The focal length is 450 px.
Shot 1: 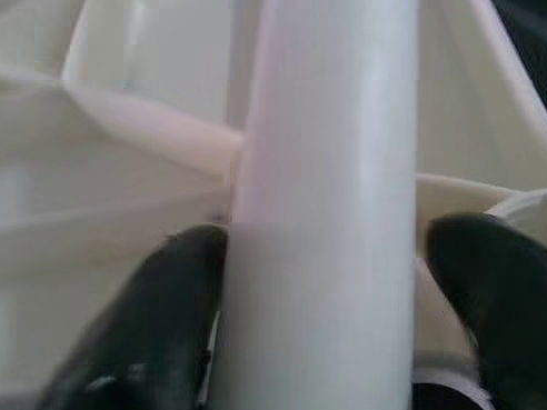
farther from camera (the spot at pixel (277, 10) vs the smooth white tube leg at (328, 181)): the spot at pixel (277, 10)
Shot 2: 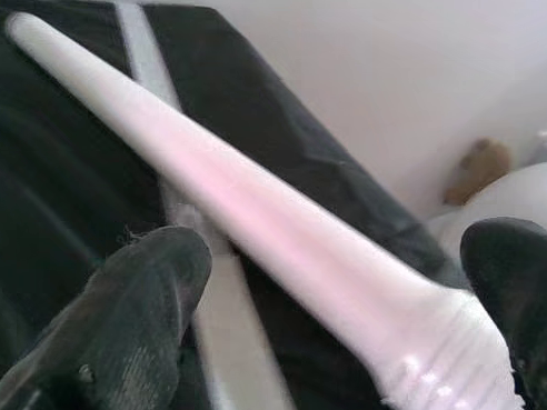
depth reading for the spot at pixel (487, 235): 8.9 centimetres
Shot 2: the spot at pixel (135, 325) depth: 6.8 centimetres
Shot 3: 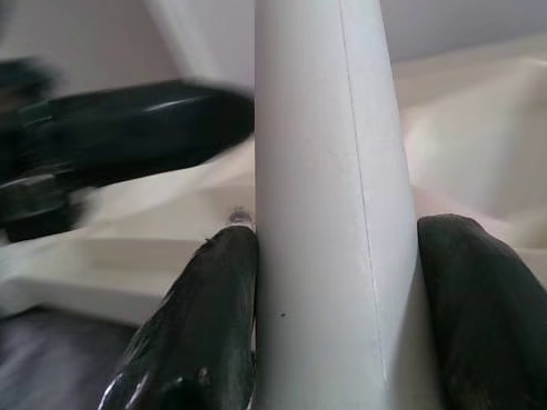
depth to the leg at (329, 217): 8.3 centimetres
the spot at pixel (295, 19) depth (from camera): 10.1 centimetres
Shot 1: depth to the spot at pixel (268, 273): 7.8 centimetres
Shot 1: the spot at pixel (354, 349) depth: 7.2 centimetres
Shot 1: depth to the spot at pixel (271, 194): 8.4 centimetres
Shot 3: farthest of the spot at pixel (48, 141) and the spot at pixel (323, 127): the spot at pixel (48, 141)
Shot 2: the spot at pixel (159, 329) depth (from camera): 7.4 centimetres
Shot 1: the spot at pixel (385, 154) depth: 8.4 centimetres
